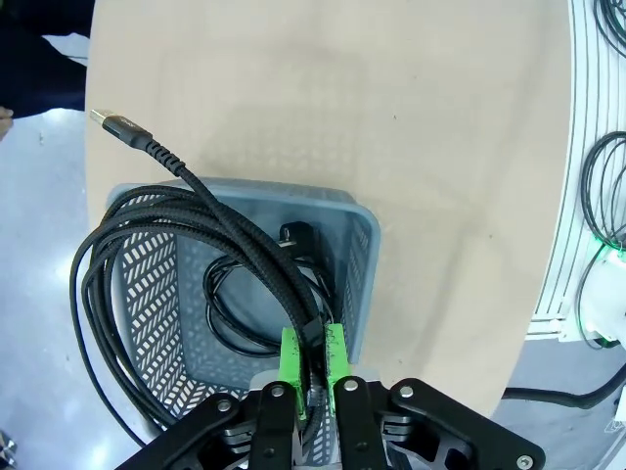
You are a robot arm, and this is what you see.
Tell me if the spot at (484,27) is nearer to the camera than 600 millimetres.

Yes

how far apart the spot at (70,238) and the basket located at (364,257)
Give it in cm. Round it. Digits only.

154

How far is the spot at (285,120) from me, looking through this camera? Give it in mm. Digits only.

353

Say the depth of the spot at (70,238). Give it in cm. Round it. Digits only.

134

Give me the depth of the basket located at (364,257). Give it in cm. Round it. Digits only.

28

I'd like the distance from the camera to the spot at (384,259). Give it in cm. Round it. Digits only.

39

